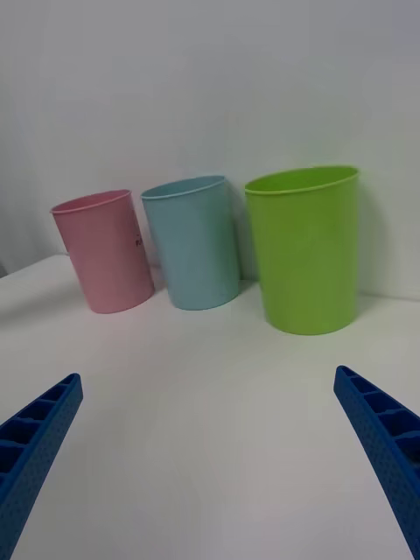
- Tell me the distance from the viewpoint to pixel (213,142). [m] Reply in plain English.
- From the lens, pixel (213,142) is about 0.603 m away.
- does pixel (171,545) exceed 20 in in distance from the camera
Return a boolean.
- false
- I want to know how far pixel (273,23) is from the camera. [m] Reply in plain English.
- Seen from the camera, pixel (273,23) lies at a depth of 0.451 m.
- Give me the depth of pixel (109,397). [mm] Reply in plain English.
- Relative to the camera, pixel (109,397) sits at a depth of 474 mm.
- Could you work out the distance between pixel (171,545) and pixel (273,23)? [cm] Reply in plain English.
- The direct distance between pixel (171,545) and pixel (273,23) works out to 61.0 cm.
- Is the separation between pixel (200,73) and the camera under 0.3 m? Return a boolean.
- false
